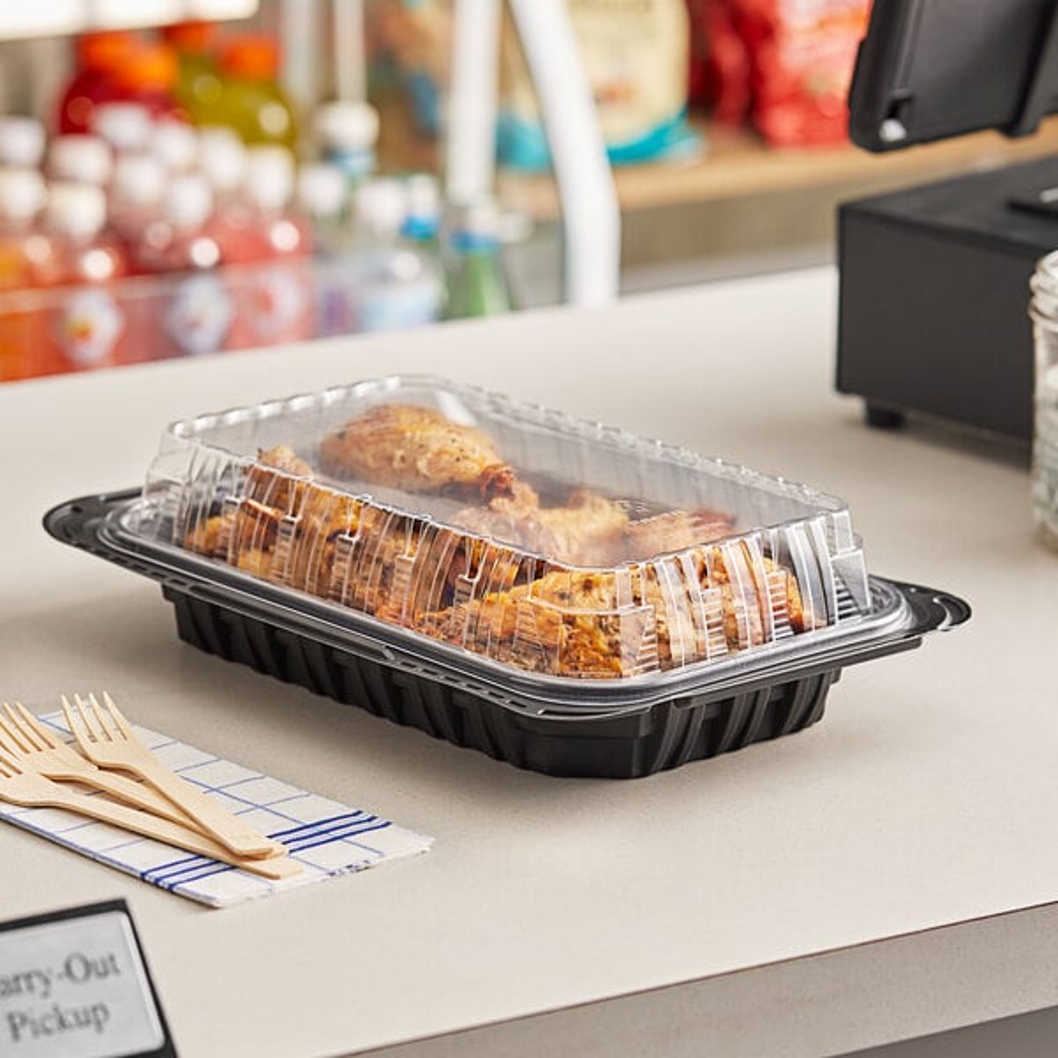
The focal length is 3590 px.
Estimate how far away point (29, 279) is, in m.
2.323
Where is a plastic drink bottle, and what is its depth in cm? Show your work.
Position in the image: (270, 256)
Opposite edges: (268, 147), (272, 342)
Size in the image = sqrt((272 - 268)^2 + (342 - 147)^2) = 195 px
Real size: about 12.9 cm
Depth = focal length * real size / size in the image = 3590 * 12.9 / 195 = 237.5 cm
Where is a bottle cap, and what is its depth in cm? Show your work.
Position in the image: (80, 159)
Opposite edges: (48, 156), (113, 163)
Size in the image = sqrt((113 - 48)^2 + (163 - 156)^2) = 65 px
Real size: about 4.3 cm
Depth = focal length * real size / size in the image = 3590 * 4.3 / 65 = 237.5 cm
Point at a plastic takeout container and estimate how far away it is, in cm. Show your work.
Position in the image: (505, 575)
Opposite edges: (53, 512), (963, 618)
Size in the image = sqrt((963 - 53)^2 + (618 - 512)^2) = 916 px
Real size: about 35.9 cm
Depth = focal length * real size / size in the image = 3590 * 35.9 / 916 = 140.7 cm
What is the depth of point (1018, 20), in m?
1.688
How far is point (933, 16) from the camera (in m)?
1.647
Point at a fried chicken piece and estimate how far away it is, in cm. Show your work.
Position in the image: (625, 614)
Opposite edges: (427, 632), (797, 596)
Size in the image = sqrt((797 - 427)^2 + (632 - 596)^2) = 372 px
Real size: about 14.1 cm
Depth = focal length * real size / size in the image = 3590 * 14.1 / 372 = 136.1 cm
